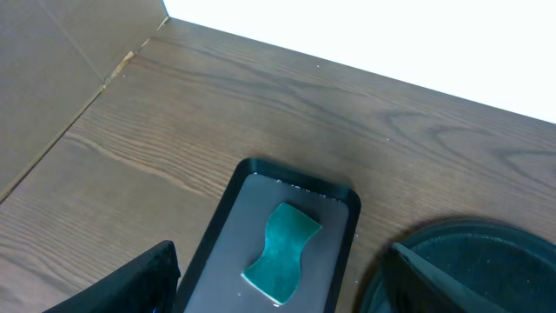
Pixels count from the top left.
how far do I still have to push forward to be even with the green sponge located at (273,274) about 18.8 cm
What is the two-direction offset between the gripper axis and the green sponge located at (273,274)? left 0.9 cm, then down 22.3 cm
